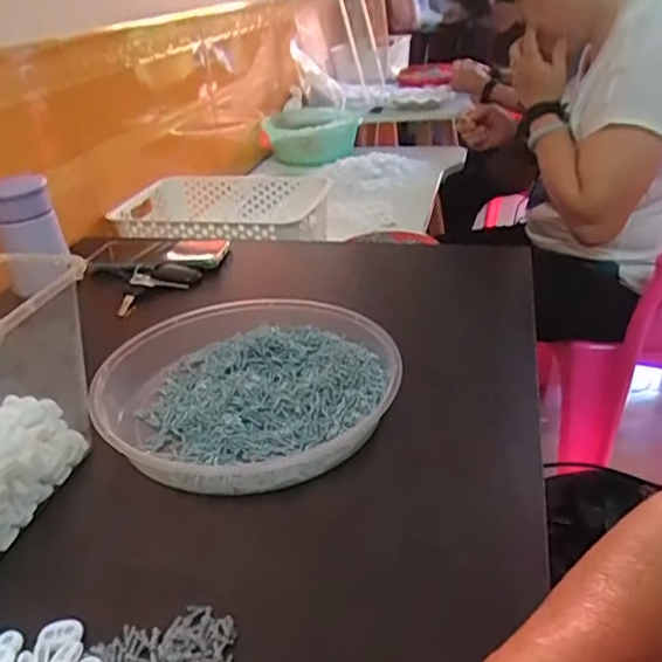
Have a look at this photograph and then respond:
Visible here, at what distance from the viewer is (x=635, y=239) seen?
1.152 meters

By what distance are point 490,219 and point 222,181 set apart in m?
1.341

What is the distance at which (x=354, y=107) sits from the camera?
178.8 cm

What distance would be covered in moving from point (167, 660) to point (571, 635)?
0.641 feet

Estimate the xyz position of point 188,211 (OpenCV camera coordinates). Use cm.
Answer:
(-25.3, -21.4, 116.7)

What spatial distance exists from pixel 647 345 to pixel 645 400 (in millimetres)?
587

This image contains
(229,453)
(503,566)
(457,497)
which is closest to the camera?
(503,566)

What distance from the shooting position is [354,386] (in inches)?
19.88

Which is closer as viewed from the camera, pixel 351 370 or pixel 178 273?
pixel 351 370

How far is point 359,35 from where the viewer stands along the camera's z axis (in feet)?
7.445

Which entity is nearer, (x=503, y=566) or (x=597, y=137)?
(x=503, y=566)

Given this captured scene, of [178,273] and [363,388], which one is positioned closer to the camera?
[363,388]

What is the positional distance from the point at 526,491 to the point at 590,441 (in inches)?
41.31

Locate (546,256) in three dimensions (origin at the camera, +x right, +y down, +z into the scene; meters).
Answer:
(0.394, -0.136, 1.195)

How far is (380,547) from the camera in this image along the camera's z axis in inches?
15.93

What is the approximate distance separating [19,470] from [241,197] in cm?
77.6

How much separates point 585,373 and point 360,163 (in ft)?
2.169

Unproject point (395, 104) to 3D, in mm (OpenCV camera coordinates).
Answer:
(179, -625, 1805)

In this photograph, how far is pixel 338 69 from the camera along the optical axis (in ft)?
7.624

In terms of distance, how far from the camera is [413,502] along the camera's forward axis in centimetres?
42.5

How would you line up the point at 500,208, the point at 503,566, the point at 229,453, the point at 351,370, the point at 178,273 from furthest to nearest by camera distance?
the point at 500,208
the point at 178,273
the point at 351,370
the point at 229,453
the point at 503,566

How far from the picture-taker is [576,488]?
0.808 metres

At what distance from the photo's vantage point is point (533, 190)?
139.9cm
